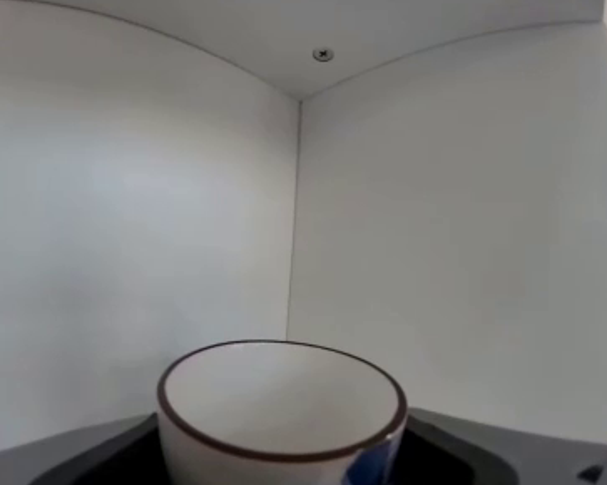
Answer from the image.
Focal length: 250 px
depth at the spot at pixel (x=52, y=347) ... 0.092 m
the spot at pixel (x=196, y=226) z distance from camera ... 0.165 m
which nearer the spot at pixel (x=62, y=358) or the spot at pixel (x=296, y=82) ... The spot at pixel (x=62, y=358)
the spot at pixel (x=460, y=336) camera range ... 0.128 m
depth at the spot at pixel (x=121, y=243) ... 0.128 m
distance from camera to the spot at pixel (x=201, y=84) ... 0.165 m
